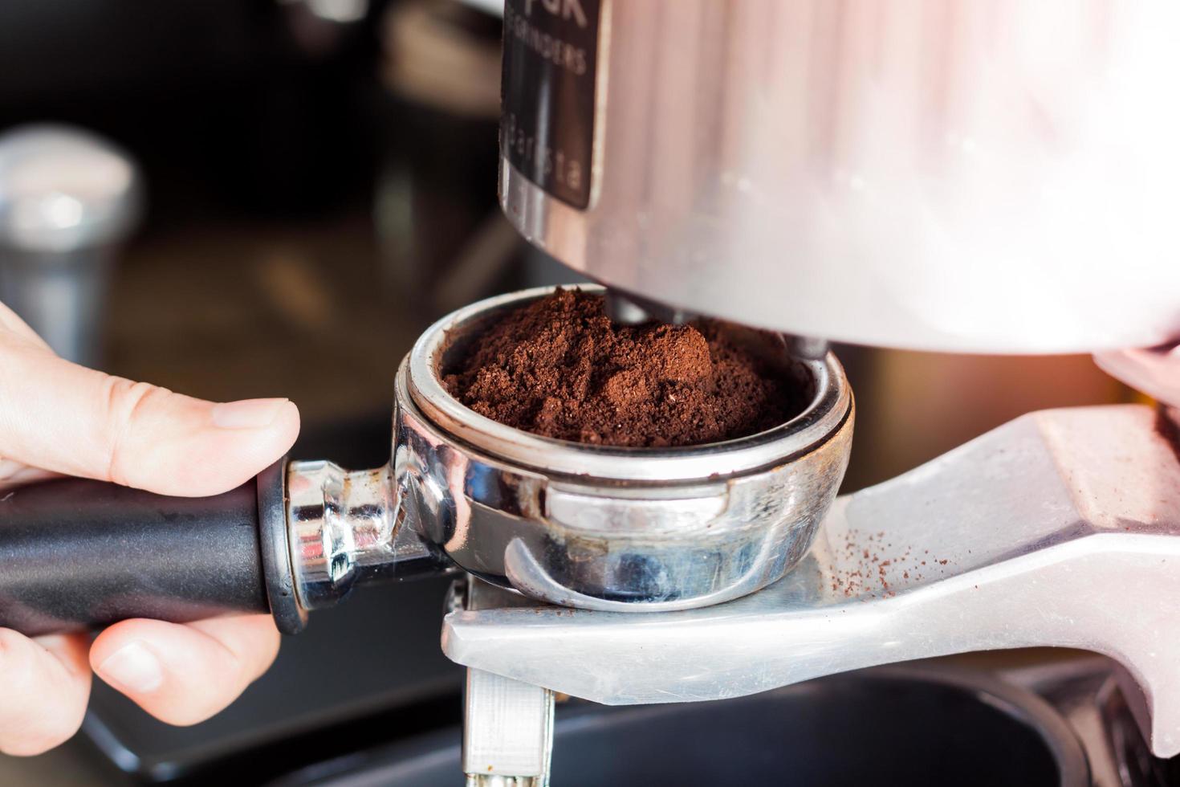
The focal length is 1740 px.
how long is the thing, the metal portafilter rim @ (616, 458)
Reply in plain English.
Estimated 2.7 inches.
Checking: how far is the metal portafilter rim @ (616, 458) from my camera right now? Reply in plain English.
Depth: 10.9 inches.
